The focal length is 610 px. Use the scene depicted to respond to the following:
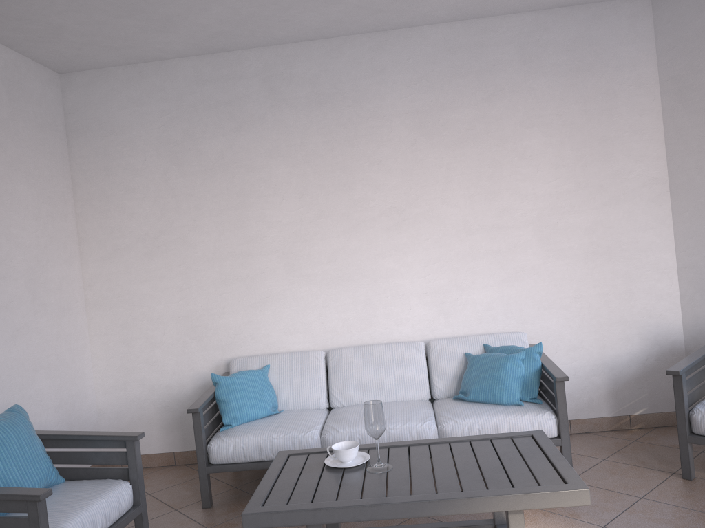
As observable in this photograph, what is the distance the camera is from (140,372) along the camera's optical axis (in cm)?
441

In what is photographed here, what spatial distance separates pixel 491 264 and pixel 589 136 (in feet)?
3.55

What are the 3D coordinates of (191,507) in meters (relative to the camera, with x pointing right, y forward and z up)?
(-0.95, 3.60, -1.44)

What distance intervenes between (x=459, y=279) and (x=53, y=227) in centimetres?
278

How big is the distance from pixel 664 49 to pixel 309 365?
10.4 feet

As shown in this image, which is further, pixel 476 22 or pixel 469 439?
pixel 476 22

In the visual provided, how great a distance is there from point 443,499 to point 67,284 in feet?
10.3

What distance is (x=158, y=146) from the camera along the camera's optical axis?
436cm

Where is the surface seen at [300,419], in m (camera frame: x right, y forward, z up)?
(-0.32, 3.73, -0.95)

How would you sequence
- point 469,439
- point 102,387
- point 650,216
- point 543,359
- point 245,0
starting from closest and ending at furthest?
point 469,439, point 245,0, point 543,359, point 650,216, point 102,387

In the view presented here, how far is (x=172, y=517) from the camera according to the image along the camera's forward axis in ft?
11.4

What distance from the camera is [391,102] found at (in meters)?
4.23

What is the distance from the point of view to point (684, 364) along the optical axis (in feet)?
10.9

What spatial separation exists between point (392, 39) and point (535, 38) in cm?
96

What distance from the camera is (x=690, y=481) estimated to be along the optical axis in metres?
3.24

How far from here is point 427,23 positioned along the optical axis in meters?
4.15

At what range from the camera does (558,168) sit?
4151 mm

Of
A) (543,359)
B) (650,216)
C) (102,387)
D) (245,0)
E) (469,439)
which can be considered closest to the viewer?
(469,439)

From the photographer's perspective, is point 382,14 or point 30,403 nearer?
point 30,403

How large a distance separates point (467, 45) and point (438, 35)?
0.21m

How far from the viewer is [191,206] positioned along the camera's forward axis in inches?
171

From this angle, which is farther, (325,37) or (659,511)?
(325,37)

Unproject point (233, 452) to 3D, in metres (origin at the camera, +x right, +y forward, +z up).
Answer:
(-0.69, 3.53, -1.09)
